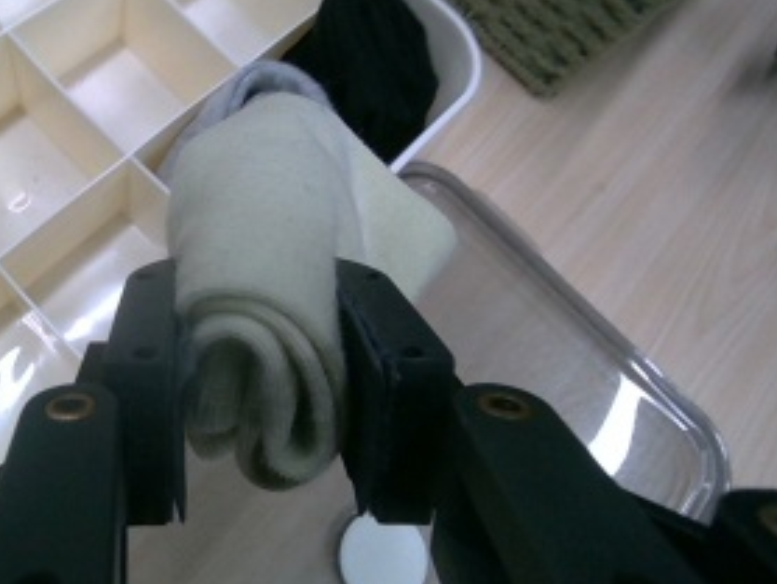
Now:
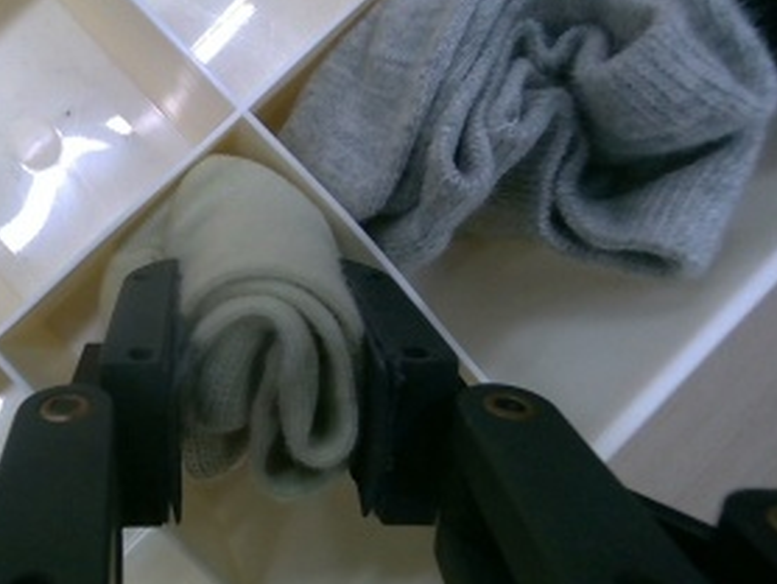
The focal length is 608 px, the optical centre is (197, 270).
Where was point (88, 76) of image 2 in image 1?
[49, 161]
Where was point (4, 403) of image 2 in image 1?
out of view
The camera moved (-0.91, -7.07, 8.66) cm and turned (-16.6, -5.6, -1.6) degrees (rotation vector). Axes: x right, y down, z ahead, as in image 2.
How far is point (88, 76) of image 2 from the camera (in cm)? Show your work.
In image 1: (49, 161)
Lens distortion: small
Without the rotation = (49, 161) rotated by (16.6, 5.6, 1.6) degrees = (105, -36)
Shift in y = -36 − 76 = -112 px
Pixels from centre = -36 − 270 = -306 px
Depth = (focal length × move down − pixels from centre × move ahead) ÷ shift = (608 × (-7.07) − (-306) × 8.66) ÷ (-112) = (-4298.56 − (-2649.96)) ÷ (-112) = -1648.6 ÷ (-112) = 14.7 cm
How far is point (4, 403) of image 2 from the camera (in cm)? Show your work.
In image 1: out of view, so can't triangulate
Depth by eye ≈ 14.4 cm
